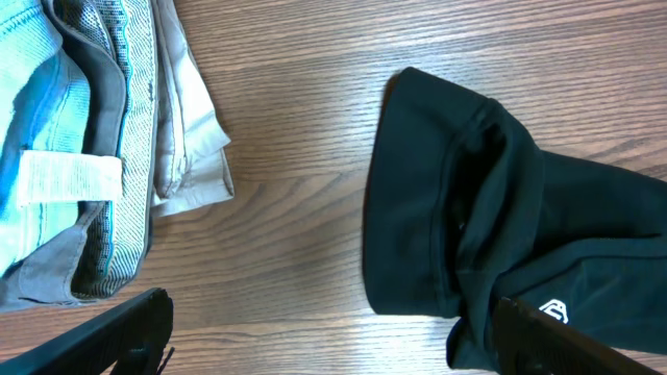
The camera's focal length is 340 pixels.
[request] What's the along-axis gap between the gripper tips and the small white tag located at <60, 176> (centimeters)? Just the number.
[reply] 9.4
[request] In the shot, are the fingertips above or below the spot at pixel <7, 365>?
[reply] above
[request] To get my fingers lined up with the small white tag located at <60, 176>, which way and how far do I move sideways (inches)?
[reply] left: 5.8
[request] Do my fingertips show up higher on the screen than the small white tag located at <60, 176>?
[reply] no
